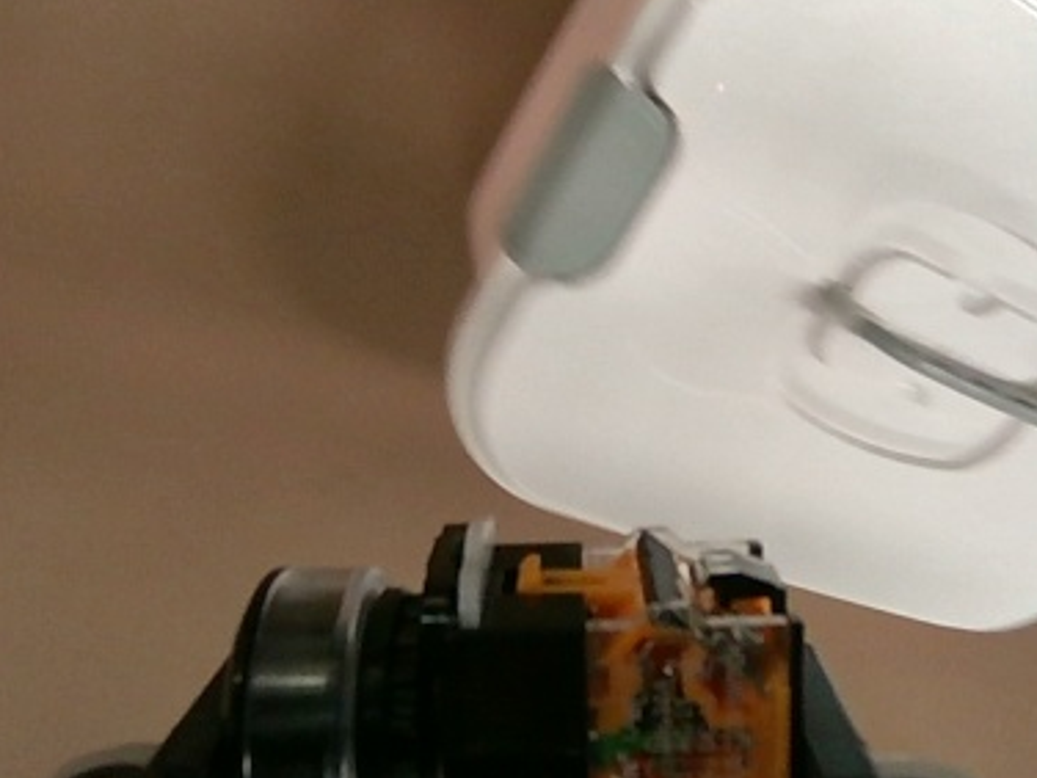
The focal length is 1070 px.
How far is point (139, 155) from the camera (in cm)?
43.9
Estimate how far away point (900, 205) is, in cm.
35.8
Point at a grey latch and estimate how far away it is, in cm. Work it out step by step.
Location: (608, 150)
Endpoints: (541, 274), (641, 93)
Size in pixels = √((641 − 541)² + (274 − 93)²) = 207 px
Physical size ≈ 6.3 cm
Depth = focal length × physical size / size in pixels = 1070 × 6.3 / 207 = 32.6 cm
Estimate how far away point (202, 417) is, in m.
0.504
